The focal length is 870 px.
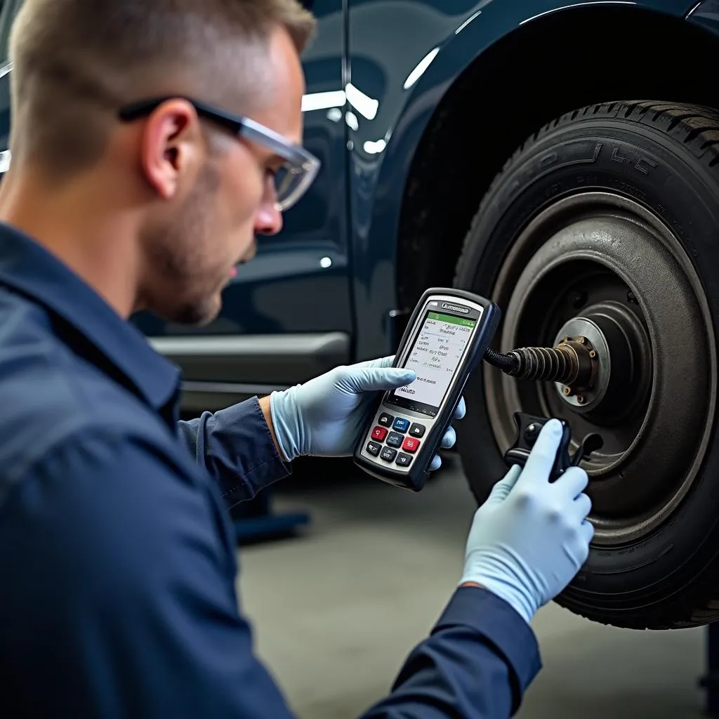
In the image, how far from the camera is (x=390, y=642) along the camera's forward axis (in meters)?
1.52

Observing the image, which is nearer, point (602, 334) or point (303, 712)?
point (602, 334)

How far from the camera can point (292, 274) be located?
1.29 metres

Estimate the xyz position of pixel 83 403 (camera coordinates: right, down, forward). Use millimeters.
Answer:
(-133, 21, 420)

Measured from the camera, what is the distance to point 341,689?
1.36 meters

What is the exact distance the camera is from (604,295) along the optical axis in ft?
3.24

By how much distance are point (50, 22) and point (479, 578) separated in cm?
49

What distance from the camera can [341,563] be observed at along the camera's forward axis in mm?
1958

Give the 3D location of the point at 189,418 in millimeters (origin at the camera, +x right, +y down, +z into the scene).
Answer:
(-533, 184, 2732)

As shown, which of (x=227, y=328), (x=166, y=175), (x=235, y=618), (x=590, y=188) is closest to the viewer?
(x=235, y=618)

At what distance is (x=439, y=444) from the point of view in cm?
91

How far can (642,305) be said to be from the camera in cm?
87

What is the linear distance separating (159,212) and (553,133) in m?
0.55

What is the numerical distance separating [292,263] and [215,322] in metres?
0.22

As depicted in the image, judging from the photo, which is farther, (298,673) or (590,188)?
(298,673)

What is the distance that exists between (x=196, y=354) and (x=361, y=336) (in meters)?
0.38

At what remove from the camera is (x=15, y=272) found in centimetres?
51

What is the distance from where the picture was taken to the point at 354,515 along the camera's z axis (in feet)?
7.69

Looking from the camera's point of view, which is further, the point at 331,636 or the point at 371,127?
the point at 331,636

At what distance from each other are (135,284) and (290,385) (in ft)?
2.79

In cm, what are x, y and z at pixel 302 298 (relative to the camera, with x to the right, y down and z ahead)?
(-8, -9, 129)

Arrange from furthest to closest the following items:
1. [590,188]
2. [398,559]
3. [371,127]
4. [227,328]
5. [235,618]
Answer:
[398,559]
[227,328]
[371,127]
[590,188]
[235,618]

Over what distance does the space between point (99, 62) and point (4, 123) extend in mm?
1286
